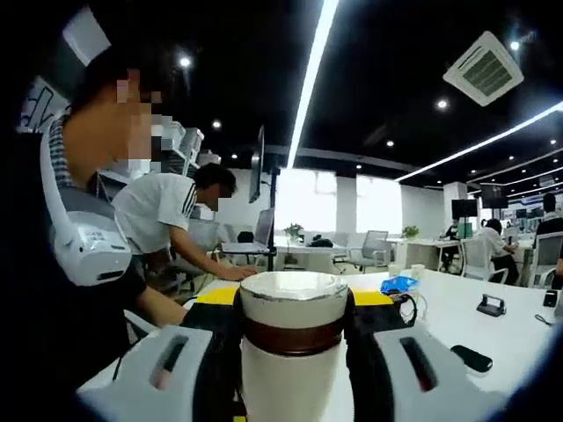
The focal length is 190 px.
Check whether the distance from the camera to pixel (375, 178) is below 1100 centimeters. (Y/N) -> Y
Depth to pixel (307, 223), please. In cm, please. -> 473.1 centimeters
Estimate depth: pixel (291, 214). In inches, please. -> 187.5 inches
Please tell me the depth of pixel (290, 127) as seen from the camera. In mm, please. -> 3287 millimeters
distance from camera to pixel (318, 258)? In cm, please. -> 274.9 centimeters
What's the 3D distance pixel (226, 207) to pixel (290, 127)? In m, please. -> 2.551 meters
